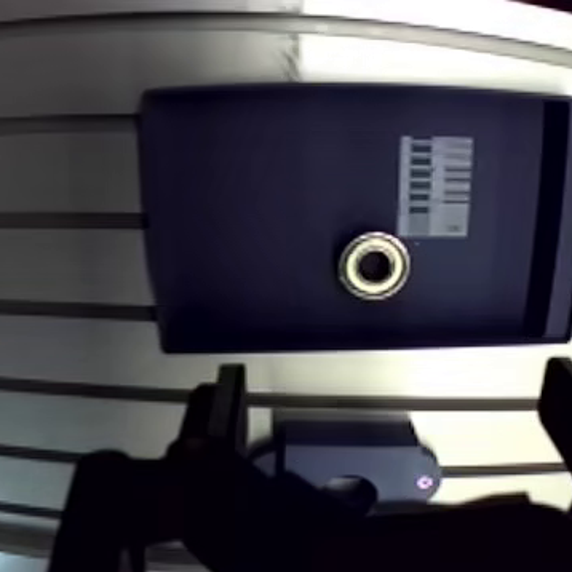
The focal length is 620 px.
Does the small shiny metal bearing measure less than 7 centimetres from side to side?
Yes

